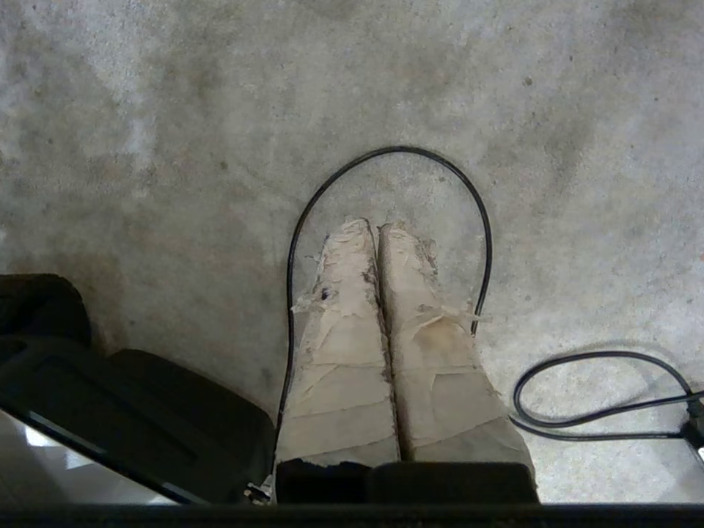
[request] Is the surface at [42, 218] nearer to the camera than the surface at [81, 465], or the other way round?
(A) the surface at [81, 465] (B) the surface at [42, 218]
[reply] A
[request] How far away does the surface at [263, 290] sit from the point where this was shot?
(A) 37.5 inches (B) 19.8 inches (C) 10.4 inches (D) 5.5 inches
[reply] B
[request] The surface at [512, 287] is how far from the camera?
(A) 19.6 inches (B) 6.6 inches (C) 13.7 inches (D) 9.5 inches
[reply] A
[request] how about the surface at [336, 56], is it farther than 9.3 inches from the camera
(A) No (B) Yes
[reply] B
